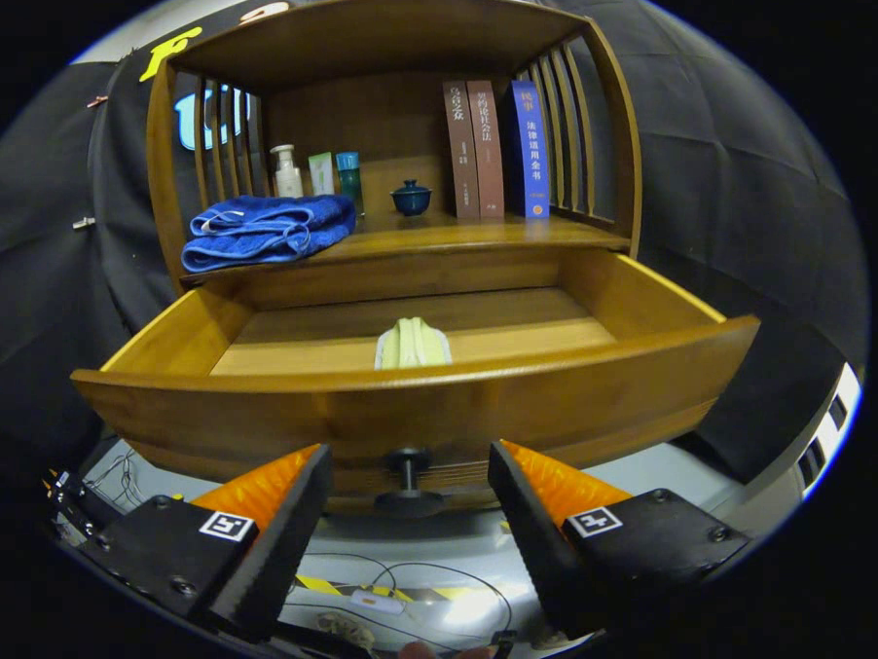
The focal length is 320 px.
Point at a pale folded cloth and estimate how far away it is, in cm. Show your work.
Pixel: (413, 344)
Edges: (377, 345), (447, 339)
Apparent size = √((447 − 377)² + (345 − 339)²) = 70 px
Physical size ≈ 6.9 cm
Depth = focal length × physical size ÷ apparent size = 320 × 6.9 ÷ 70 = 31.5 cm
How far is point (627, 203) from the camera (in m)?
0.272
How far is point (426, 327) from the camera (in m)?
0.330
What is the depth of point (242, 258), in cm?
30.1
